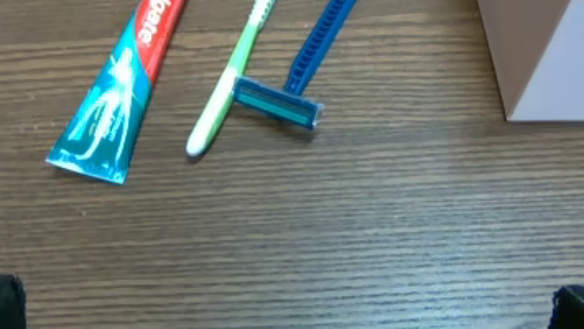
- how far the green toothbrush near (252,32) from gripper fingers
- approximately 203 mm
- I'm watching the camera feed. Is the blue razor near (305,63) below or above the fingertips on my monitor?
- above
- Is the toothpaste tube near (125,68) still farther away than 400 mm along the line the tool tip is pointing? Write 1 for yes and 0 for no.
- 0
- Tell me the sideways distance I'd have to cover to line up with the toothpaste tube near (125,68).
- left: 79 mm
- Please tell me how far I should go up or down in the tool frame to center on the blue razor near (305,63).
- down: 21 mm
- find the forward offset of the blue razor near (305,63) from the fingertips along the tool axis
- approximately 178 mm
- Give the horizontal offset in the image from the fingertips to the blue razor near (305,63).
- right: 6 mm
